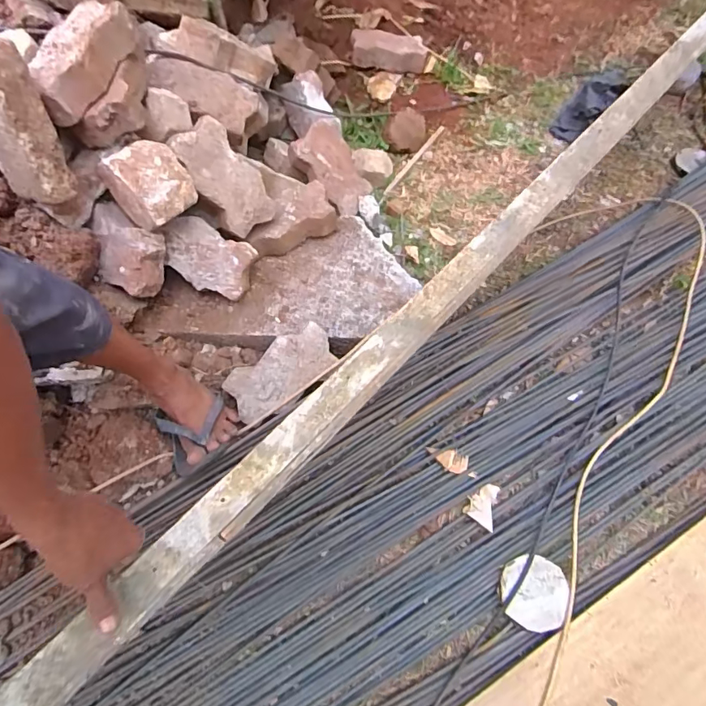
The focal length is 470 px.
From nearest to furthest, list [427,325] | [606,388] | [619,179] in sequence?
[427,325]
[606,388]
[619,179]

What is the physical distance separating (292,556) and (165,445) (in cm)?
28.8

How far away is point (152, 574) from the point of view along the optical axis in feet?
1.470

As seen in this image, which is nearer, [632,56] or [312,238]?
[312,238]

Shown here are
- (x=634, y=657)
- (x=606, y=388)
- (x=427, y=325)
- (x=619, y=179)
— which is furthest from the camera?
(x=619, y=179)

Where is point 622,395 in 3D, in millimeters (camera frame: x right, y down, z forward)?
(509, 80, 892)

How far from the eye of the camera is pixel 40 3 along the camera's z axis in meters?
0.856

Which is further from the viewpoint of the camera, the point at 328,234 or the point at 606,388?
the point at 328,234

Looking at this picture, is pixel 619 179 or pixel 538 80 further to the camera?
pixel 538 80

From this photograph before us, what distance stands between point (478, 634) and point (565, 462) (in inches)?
12.75

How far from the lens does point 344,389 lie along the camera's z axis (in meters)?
0.542

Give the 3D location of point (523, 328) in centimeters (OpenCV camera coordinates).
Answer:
(33.1, -4.8, 91.6)

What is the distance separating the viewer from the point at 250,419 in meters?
0.843

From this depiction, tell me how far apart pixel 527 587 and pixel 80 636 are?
608 mm

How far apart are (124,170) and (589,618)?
39.45 inches

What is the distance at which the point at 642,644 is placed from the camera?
0.687 meters

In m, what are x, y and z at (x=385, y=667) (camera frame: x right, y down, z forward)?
(0.049, 0.467, 0.703)

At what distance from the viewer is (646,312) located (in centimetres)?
98.0

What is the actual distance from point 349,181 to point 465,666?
3.128 feet

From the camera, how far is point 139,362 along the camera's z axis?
2.368 feet

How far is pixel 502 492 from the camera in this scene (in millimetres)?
824

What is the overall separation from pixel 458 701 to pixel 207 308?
0.776 m

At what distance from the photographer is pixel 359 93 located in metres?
1.298
